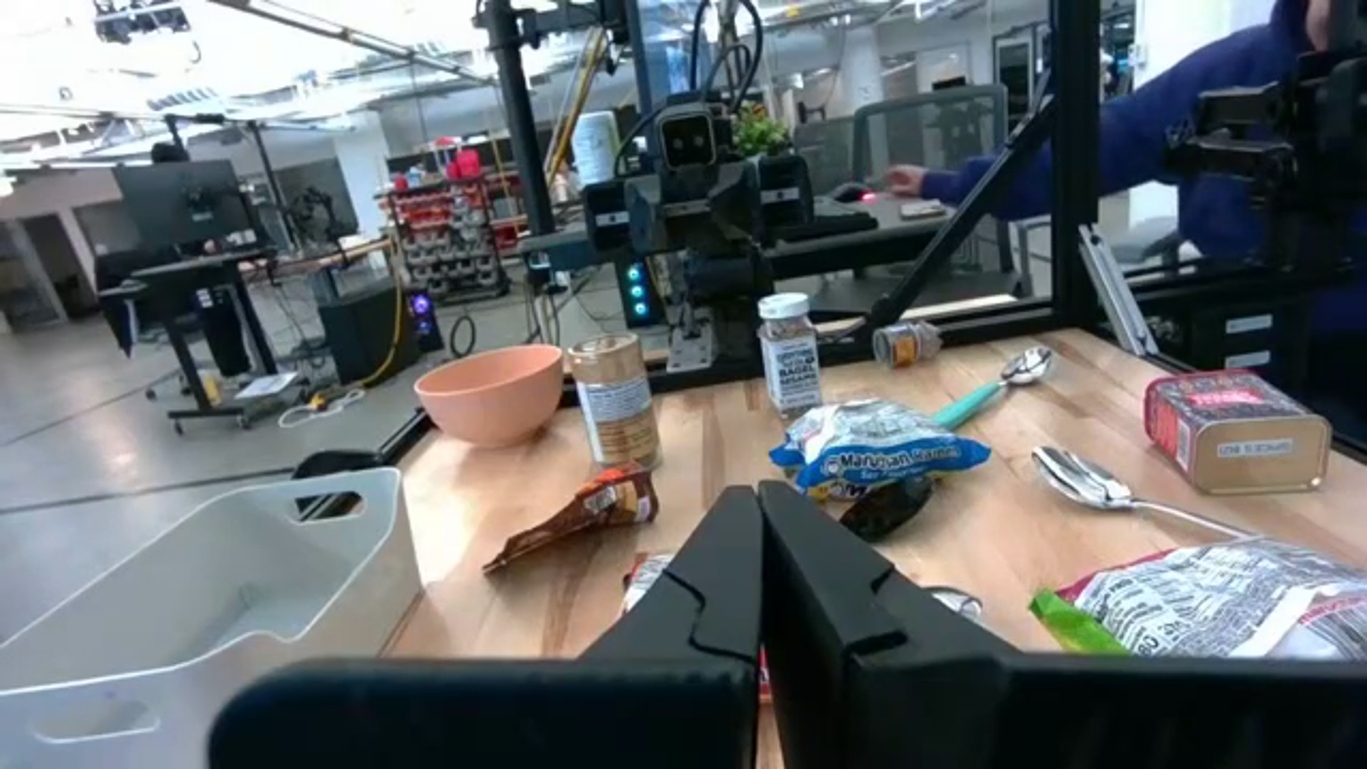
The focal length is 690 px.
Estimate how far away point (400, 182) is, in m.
4.934
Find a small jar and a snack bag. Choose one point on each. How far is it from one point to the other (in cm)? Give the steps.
Small jar: at (784, 332), depth ≈ 61.1 cm
Snack bag: at (861, 445), depth ≈ 44.3 cm
Difference in the image plane ≈ 9.1 cm
Depth difference = 61.1 - 44.3 = 16.8 cm
Straight-line distance = √(difference in the image plane² + depth difference²) = √(9.1² + 16.8²) = 19.1 cm
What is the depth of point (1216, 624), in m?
0.257
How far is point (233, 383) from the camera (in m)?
4.263
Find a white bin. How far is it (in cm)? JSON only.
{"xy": [259, 590], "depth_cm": 47.4}
